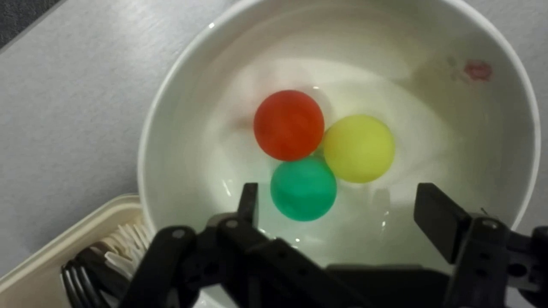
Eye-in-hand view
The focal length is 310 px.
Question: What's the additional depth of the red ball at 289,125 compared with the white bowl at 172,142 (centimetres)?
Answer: 2.4

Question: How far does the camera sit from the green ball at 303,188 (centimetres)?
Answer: 18.9

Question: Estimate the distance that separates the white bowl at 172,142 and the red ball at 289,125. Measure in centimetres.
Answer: 6.4

